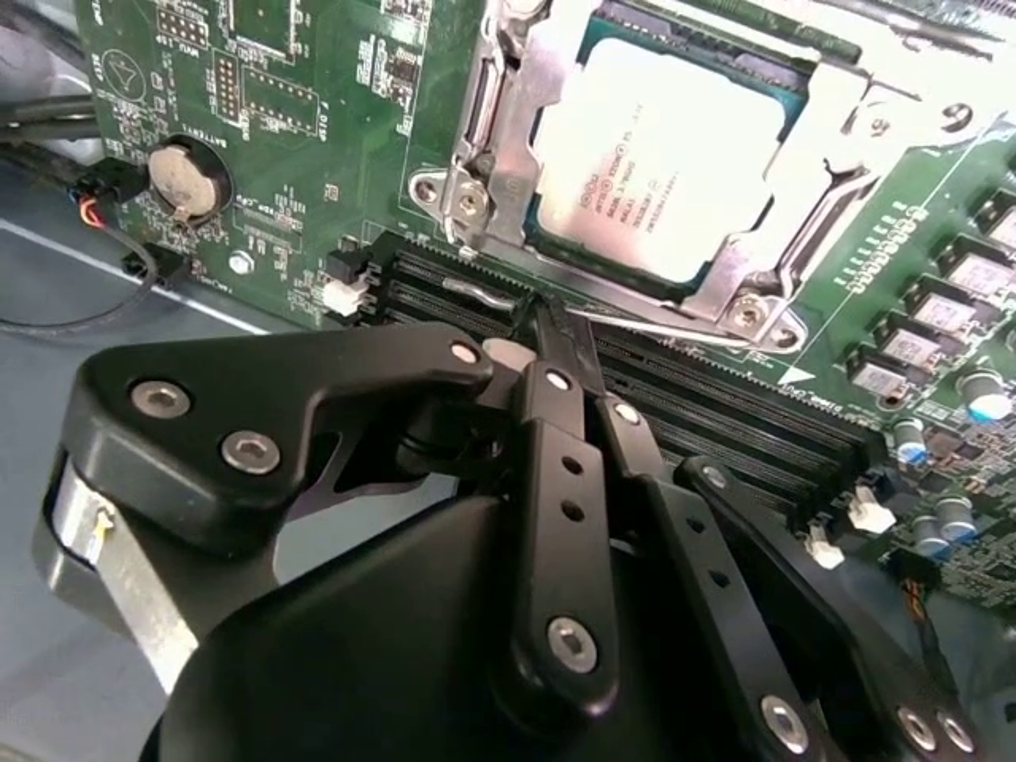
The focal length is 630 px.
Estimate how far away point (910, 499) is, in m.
0.151
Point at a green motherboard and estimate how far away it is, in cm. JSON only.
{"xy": [300, 96], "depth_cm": 15.0}
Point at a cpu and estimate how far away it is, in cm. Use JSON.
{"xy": [675, 159], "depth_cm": 12.7}
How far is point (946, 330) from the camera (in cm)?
13.6
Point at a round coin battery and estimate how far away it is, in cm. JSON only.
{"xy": [178, 178], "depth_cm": 16.9}
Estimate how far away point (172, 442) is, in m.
0.070
